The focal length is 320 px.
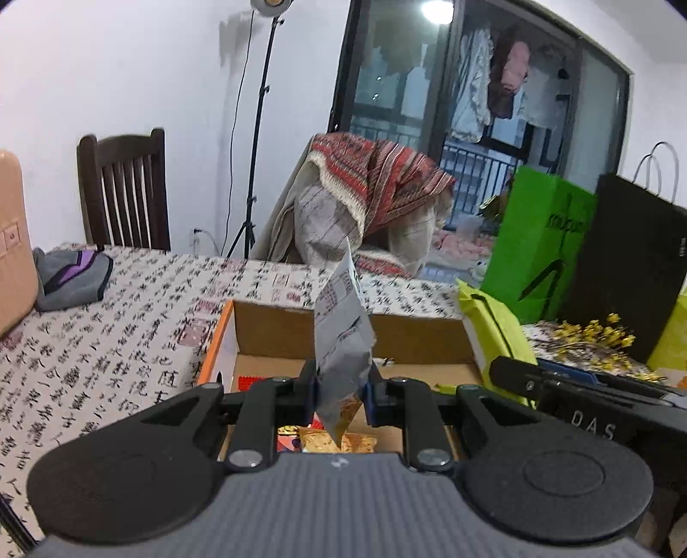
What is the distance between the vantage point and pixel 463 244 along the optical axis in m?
3.331

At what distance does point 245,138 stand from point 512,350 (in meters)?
1.605

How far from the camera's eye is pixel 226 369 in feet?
0.932

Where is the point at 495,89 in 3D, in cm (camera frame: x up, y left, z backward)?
(163.9, -129.6, -208.9)

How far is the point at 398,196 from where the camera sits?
1.042 metres

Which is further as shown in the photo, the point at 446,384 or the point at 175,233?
the point at 175,233

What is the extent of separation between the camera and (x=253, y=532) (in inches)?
1.52

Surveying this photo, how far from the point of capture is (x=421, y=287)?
58.9 centimetres

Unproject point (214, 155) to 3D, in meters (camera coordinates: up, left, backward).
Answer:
(0.691, 0.669, -1.506)

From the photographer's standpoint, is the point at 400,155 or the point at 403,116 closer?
the point at 400,155

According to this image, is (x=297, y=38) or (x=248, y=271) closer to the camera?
(x=248, y=271)

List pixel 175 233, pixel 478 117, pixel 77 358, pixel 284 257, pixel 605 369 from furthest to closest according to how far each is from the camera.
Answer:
pixel 478 117 → pixel 175 233 → pixel 284 257 → pixel 605 369 → pixel 77 358

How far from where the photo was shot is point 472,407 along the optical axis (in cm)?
7.9

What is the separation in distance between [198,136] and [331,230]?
0.845 m

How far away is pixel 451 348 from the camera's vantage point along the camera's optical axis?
38.1 cm

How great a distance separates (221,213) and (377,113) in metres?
1.112

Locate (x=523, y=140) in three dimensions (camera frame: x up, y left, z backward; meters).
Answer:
(1.798, -2.262, -3.210)

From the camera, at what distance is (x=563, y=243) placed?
455mm

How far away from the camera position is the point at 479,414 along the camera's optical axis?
0.075 meters

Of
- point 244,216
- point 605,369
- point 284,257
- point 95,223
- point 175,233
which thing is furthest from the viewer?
point 244,216

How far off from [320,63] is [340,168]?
909 millimetres

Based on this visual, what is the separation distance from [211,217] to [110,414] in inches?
61.96

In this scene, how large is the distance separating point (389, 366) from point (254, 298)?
22.0 centimetres
